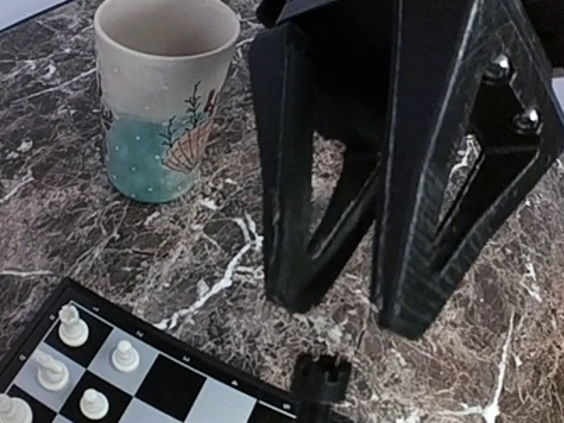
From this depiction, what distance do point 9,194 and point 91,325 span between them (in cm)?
13.7

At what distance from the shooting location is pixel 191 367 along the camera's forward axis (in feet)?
0.882

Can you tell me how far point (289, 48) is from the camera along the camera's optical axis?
0.416ft

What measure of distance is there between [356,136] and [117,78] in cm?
17.4

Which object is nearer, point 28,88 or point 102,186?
point 102,186

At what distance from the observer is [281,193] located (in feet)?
0.403

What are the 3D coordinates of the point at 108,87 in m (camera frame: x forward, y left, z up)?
(0.273, 0.106, 0.075)

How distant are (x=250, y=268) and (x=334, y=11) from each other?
0.245 metres

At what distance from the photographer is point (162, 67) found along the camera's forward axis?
0.826ft

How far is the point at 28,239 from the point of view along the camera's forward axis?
1.011ft

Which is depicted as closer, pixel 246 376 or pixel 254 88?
pixel 254 88

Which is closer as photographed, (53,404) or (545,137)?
(545,137)

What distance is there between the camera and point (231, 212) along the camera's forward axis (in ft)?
1.215

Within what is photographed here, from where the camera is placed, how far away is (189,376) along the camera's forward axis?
265 mm

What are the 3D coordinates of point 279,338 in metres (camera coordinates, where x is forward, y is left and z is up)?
(0.313, 0.002, -0.085)

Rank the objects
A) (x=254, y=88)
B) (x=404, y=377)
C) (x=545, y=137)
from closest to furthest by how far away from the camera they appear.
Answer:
1. (x=545, y=137)
2. (x=254, y=88)
3. (x=404, y=377)

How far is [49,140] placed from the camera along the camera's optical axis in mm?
369

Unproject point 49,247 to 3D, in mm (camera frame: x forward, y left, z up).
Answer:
(309, 163, -26)

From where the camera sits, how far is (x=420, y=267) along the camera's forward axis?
0.318 ft

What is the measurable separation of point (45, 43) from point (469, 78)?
1.595ft

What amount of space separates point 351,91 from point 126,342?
0.644 ft

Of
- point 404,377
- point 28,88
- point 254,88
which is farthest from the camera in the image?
point 28,88

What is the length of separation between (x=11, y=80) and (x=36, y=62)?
0.037 metres
